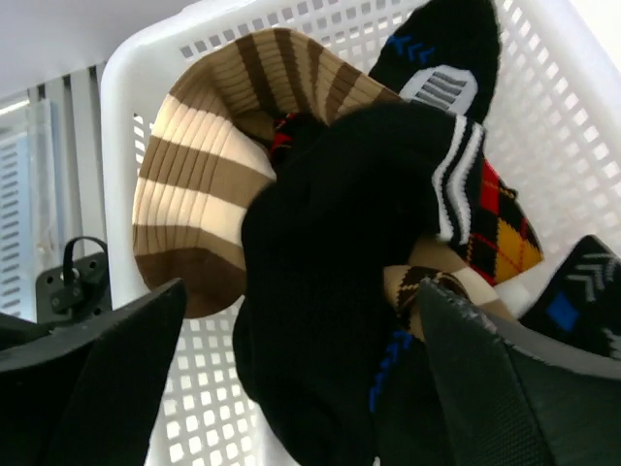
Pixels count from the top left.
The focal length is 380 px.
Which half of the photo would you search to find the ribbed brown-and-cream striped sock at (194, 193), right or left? left
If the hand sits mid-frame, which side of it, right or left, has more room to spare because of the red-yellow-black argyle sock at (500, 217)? left
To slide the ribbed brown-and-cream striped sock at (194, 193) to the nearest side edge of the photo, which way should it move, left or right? left
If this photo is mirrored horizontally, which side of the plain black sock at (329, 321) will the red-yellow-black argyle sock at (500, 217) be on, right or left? left
